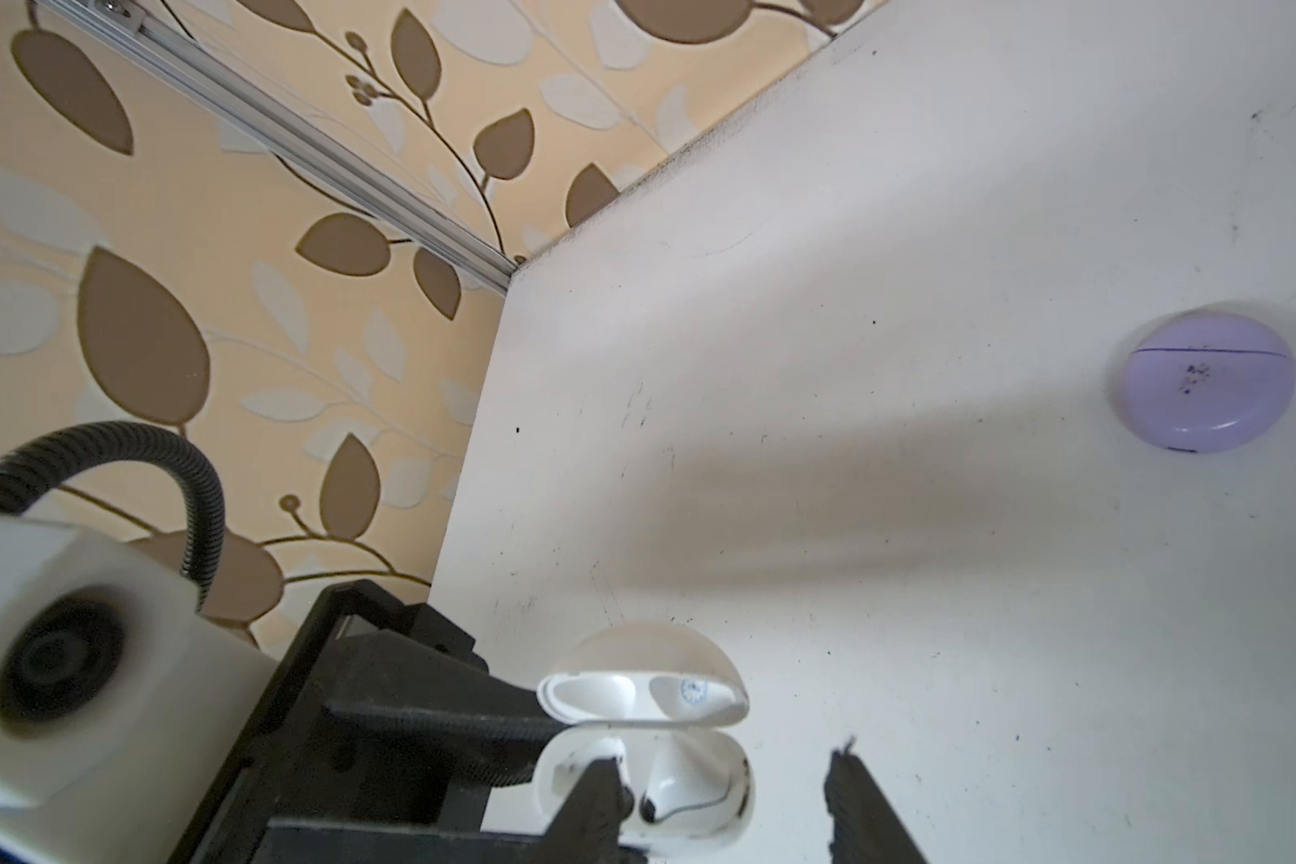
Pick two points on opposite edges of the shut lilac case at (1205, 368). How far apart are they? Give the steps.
Actual size ≈ 5.0 cm
Edge pixels: (1191, 452), (1216, 311)
Size in pixels = √((1216 - 1191)² + (452 - 311)²) = 143 px
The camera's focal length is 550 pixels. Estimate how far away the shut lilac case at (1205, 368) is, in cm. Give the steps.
Depth = focal length × actual size / size in pixels = 550 × 5.0 / 143 = 19.2 cm
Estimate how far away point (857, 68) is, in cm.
40.5
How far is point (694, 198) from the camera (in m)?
0.49
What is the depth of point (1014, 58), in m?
0.32
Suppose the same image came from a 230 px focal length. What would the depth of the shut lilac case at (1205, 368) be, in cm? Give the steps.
Depth = focal length × actual size / size in pixels = 230 × 5.0 / 143 = 8.0 cm
